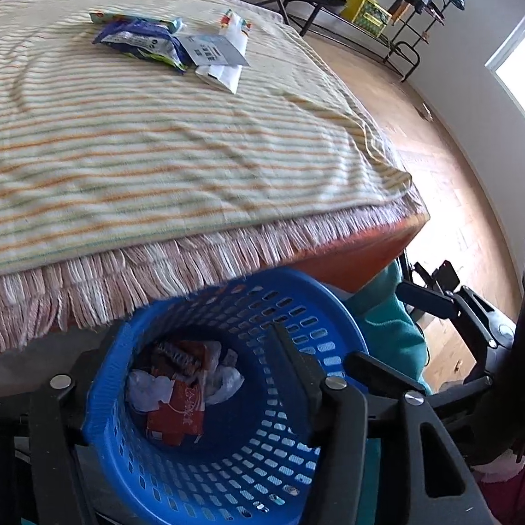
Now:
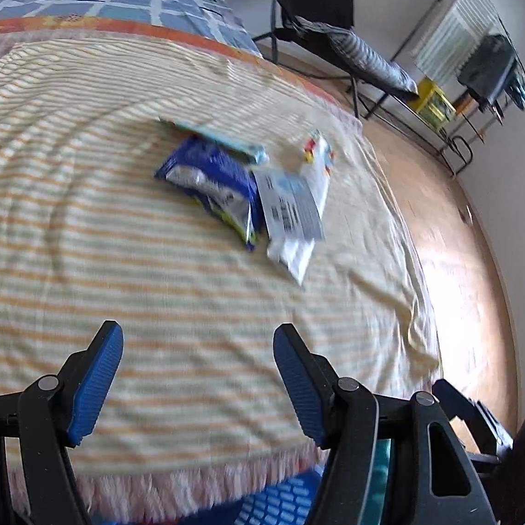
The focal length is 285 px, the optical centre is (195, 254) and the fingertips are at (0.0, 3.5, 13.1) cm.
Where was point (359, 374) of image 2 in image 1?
[322, 166]
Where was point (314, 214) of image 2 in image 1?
[235, 51]
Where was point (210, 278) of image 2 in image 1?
[149, 90]
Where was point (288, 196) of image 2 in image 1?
[208, 43]
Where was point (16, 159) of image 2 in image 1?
out of view
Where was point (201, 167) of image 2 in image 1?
[128, 30]
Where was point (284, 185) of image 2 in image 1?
[204, 39]
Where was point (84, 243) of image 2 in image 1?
[41, 88]
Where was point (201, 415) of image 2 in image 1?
[163, 181]
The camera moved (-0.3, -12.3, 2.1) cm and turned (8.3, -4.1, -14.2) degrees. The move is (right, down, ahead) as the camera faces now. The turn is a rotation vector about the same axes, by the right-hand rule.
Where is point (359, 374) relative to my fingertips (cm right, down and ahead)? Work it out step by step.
Match in image 1: (322, 166)
Lens distortion: too large to triangulate
Estimated depth ≈ 21.0 cm
Right of the camera ≈ 14.8 cm
Down from the camera ≈ 10.8 cm
Offset = (right, down, depth) − fingertips = (14.8, 10.8, 21.0) − (0.0, 3.5, 13.1) = (14.8, 7.3, 7.9) cm
Between the fingers? no
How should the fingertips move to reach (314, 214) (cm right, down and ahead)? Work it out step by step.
Match in image 1: (235, 51)
Lens distortion: too large to triangulate
Estimated depth ≈ 24.6 cm
Right of the camera ≈ 11.0 cm
Down from the camera ≈ -3.8 cm
Offset = (right, down, depth) − fingertips = (11.0, -3.8, 24.6) − (0.0, 3.5, 13.1) = (11.0, -7.3, 11.5) cm
Between the fingers? no
